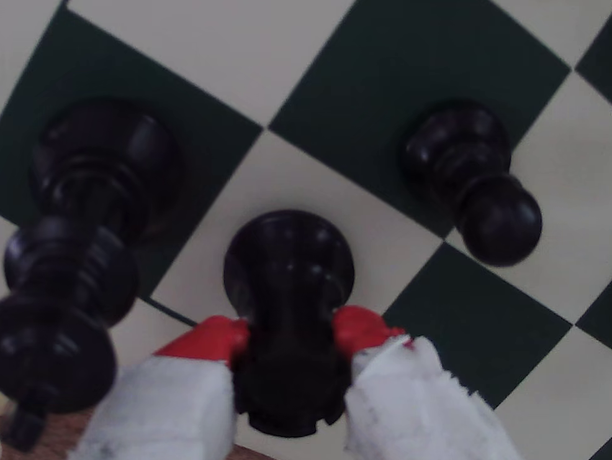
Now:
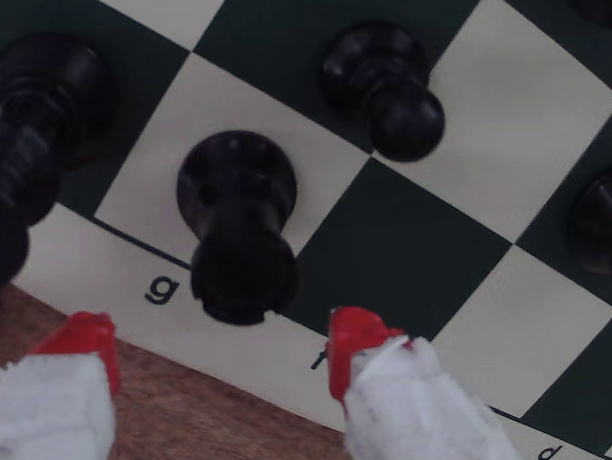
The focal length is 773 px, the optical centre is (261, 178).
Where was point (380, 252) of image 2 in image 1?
[443, 334]
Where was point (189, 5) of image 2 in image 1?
[266, 79]
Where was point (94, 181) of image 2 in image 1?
[156, 260]
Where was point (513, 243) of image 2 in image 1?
[573, 324]
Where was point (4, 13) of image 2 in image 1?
[58, 76]
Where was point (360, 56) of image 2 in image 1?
[446, 142]
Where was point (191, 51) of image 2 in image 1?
[265, 128]
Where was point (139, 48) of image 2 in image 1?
[208, 121]
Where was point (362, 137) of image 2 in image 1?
[440, 223]
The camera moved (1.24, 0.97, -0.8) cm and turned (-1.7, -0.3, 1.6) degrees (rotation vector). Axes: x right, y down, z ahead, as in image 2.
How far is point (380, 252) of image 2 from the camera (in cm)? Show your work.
In image 1: (443, 334)
Lens distortion: too large to triangulate
Depth ≈ 14.5 cm
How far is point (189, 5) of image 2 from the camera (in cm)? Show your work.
In image 1: (266, 79)
Lens distortion: small
Without the rotation = (266, 79) rotated by (1.7, 0.3, -1.6) degrees = (267, 55)
Disparity in x = 267 - 189 = 78 px
Pixels from centre = 267 - 261 = 6 px
Depth = (focal length · move right - pixels from centre · move ahead) / disparity = (773 · 1.24 - 6 · (-0.8)) / 78 = (958.52 - (-4.8)) / 78 = 963.32 / 78 = 12.4 cm
